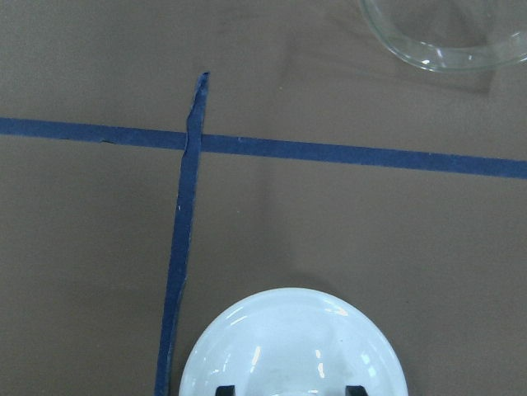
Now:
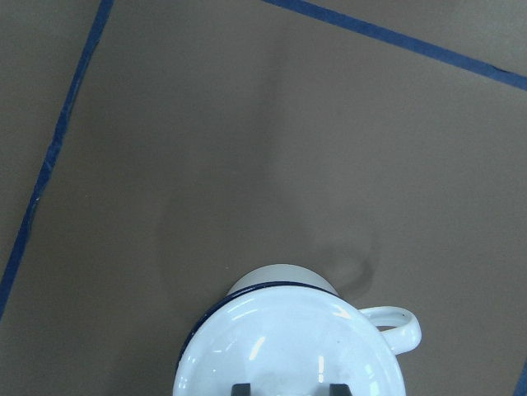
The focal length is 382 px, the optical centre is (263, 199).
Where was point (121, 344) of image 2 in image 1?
out of view
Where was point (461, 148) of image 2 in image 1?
out of view
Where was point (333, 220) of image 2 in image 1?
out of view
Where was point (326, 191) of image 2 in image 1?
out of view
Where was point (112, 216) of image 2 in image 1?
out of view
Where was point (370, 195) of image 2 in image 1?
out of view
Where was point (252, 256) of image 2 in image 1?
out of view
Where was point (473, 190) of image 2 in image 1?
out of view
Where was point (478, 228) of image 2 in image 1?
out of view
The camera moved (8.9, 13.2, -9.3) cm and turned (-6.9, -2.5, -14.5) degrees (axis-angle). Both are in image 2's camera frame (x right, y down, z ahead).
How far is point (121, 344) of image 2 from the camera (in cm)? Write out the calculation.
In image 1: out of view, so can't triangulate
Depth by eye ≈ 29.8 cm
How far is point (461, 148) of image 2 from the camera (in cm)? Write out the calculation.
In image 1: out of view, so can't triangulate
Depth by eye ≈ 28.5 cm
